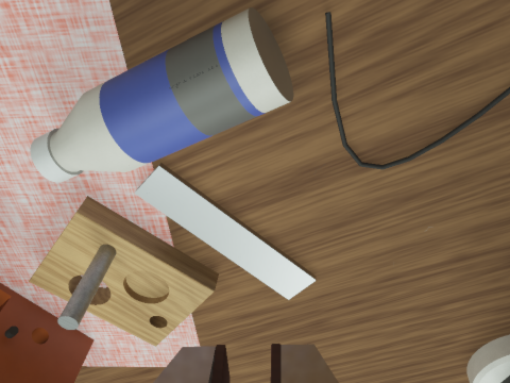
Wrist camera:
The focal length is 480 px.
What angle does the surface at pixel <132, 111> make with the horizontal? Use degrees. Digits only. 25
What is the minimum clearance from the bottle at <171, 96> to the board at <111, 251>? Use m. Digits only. 0.032
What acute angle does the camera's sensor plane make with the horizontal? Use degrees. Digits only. 35
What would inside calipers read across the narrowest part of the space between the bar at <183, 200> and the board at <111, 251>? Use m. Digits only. 0.022
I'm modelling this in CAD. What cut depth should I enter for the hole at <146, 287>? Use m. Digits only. 0.006
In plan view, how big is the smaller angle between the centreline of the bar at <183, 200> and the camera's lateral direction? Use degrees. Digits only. 40
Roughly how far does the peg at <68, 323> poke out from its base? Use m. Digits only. 0.065
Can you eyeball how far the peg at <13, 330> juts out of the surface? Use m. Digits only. 0.007
